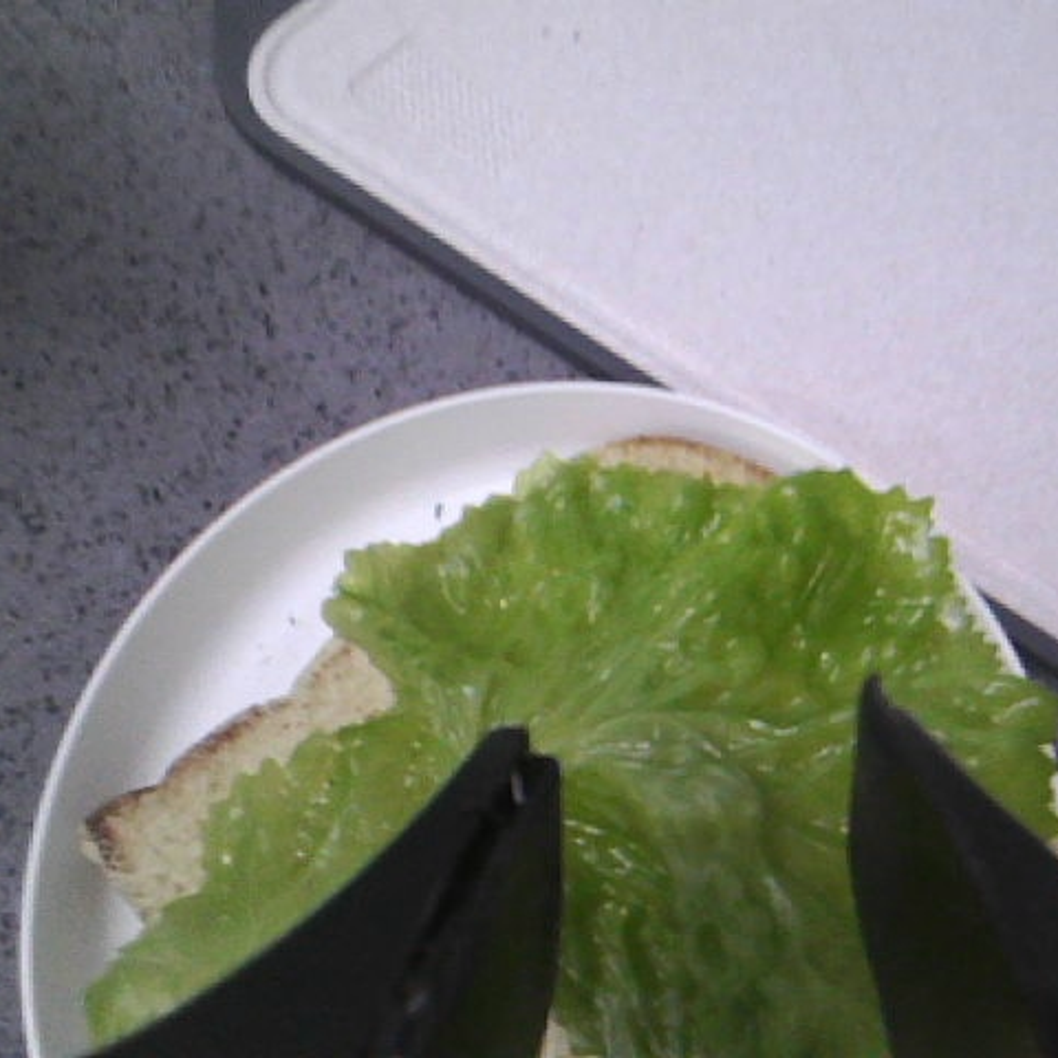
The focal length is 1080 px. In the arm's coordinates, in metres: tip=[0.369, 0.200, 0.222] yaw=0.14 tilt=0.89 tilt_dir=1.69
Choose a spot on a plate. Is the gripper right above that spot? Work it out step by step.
Plate: pixel (223, 633)
Where the gripper would land: (694, 908)
Error right in the image ≈ -0.094 m
Error up in the image ≈ 0.059 m
Image right, in the arm's axes = (cos(yaw), sin(yaw)) = (cos(0.14), sin(0.14)) = (0.990, 0.140)
Image up, in the arm's axes = (-sin(yaw), cos(yaw)) = (-0.140, 0.990)
Move = error right * image right + error up * image up = -0.094 * (0.990, 0.140) + 0.059 * (-0.140, 0.990) = (-0.101, 0.045) m
Target = tip + move = (0.369, 0.200) + (-0.101, 0.045) = (0.268, 0.245) m
Length of the move = sqrt((-0.101)^2 + 0.045^2) = 0.111 m
Lined up (within 0.02 m)? 0.111 >= 0.02, so no
